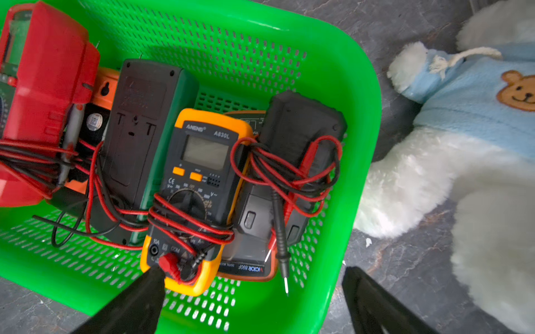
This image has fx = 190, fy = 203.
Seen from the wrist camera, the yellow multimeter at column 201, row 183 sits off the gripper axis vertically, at 0.3 inches up.
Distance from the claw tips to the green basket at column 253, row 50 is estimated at 6.9 inches.
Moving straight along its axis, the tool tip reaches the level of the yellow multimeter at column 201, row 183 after 2.7 inches.
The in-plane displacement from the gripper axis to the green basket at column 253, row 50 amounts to 0.2 inches to the left and 4.0 inches up.
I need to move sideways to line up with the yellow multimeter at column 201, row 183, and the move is 1.9 inches to the left.
